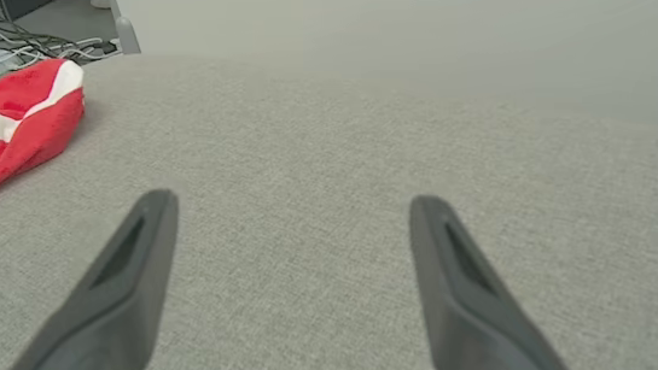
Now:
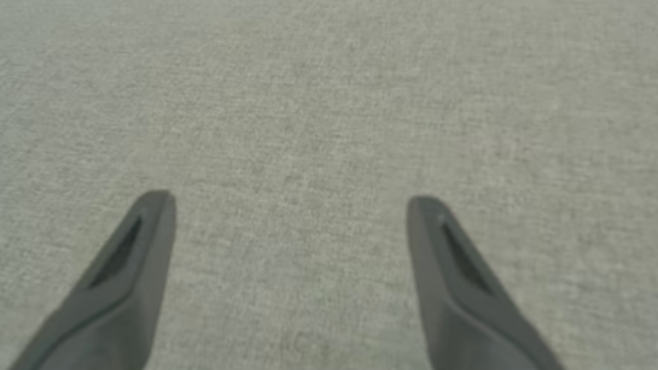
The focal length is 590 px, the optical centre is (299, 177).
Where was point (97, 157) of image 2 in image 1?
[597, 330]
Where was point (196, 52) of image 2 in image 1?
[645, 233]
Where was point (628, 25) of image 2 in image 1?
out of view
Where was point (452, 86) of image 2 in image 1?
out of view
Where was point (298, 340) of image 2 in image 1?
out of view
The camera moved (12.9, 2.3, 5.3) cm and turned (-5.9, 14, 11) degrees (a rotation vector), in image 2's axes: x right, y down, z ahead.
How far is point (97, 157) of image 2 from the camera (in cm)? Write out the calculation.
Match in image 1: (597, 330)
Lens distortion: small
Corrected for the turn = (597, 330) rotated by (5.9, -14, -11) degrees = (446, 216)
Disparity in x = 446 - 97 = 349 px
Pixels from centre = 446 - 299 = 147 px
Depth = (focal length * move right - pixels from centre * move ahead) / disparity = (590 * 12.9 - 147 * 5.3) / 349 = (7611 - 779.1) / 349 = 6831.9 / 349 = 19.6 cm
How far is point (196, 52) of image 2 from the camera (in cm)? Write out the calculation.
Match in image 1: (645, 233)
Lens distortion: small
Corrected for the turn = (645, 233) rotated by (5.9, -14, -11) degrees = (472, 122)
Disparity in x = 472 - 196 = 276 px
Pixels from centre = 472 - 299 = 173 px
Depth = (focal length * move right - pixels from centre * move ahead) / disparity = (590 * 12.9 - 173 * 5.3) / 276 = (7611 - 916.9) / 276 = 6694.1 / 276 = 24.3 cm
